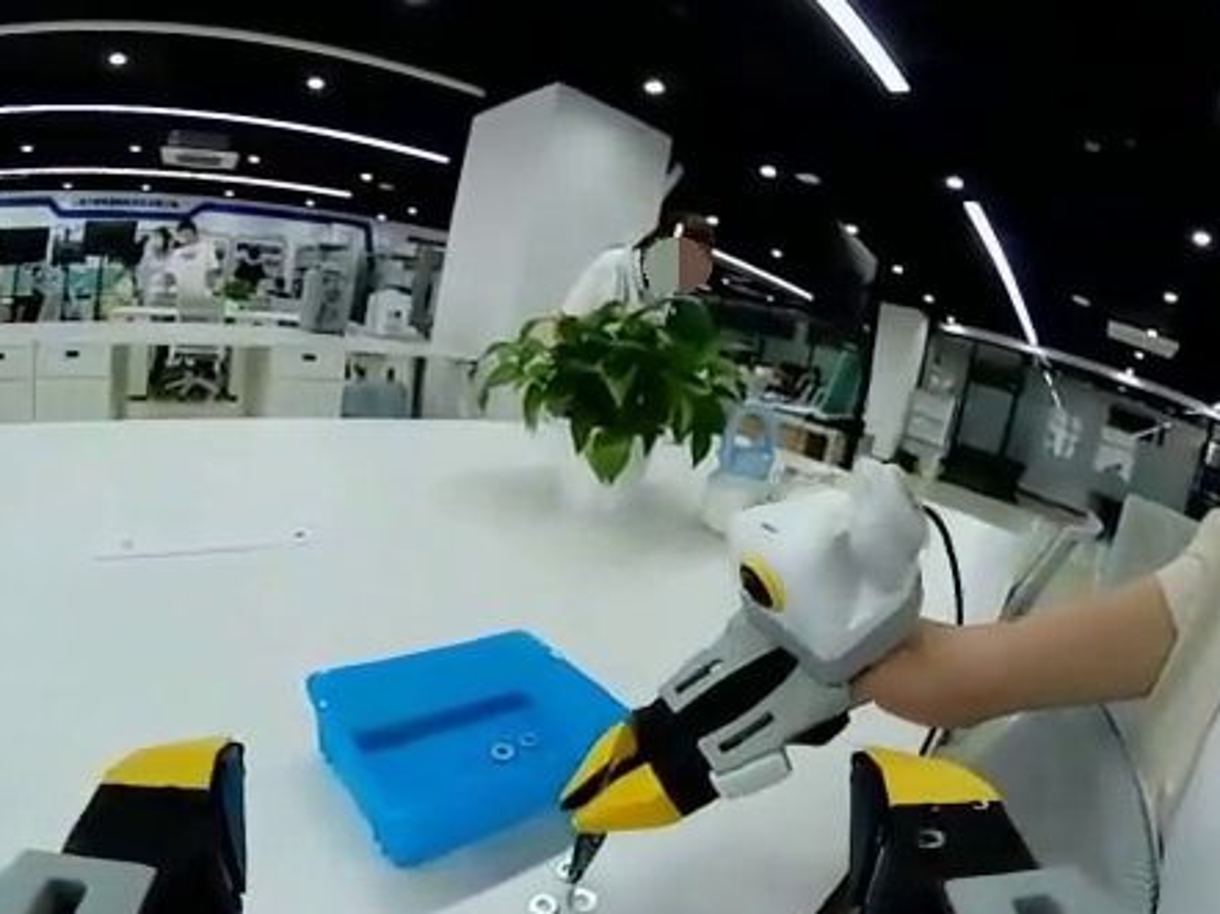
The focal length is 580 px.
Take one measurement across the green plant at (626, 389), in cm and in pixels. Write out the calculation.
Actual span ≈ 33.2 cm
Edge pixels: (522, 412), (738, 365)
Apparent span = √((738 - 522)² + (412 - 365)²) = 221 px
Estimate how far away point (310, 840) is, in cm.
24.4
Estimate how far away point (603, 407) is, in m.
0.792
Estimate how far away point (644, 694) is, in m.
0.441
